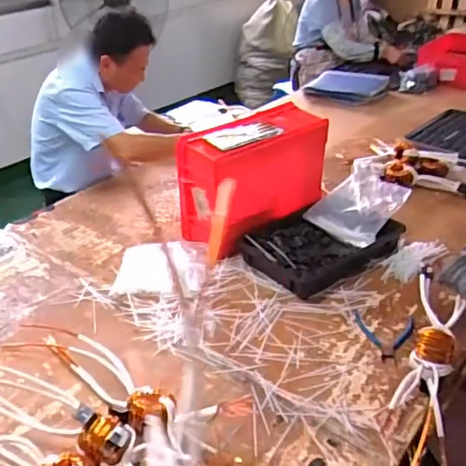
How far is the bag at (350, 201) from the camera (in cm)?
143.5
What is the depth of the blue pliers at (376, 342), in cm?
112.2
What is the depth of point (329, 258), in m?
1.359
